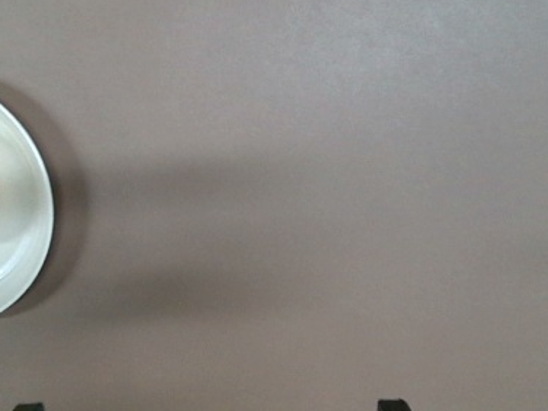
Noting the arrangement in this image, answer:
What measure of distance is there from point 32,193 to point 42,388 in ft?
0.551

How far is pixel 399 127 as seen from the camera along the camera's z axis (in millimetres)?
417

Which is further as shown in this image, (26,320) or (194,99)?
(26,320)

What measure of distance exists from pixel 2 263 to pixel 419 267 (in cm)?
32.7

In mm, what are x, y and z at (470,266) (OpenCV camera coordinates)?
(150, 47, 436)

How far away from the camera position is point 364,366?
454mm

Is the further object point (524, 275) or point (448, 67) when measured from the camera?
point (524, 275)

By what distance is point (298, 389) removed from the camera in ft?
1.506

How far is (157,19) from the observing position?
40.5 centimetres

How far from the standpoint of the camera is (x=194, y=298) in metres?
0.445

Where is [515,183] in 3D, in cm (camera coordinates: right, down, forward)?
(17.8, -1.6, 42.3)

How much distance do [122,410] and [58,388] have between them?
57mm

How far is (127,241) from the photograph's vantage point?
43.8cm

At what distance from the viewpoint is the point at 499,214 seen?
1.403 ft

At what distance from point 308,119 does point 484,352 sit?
23.0cm

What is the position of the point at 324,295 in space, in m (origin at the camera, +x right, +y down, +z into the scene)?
(0.039, 0.071, 0.443)

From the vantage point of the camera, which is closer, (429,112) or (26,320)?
(429,112)

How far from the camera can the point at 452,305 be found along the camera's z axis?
442mm

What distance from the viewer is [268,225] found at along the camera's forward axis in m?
0.433

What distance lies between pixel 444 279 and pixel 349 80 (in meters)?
0.168
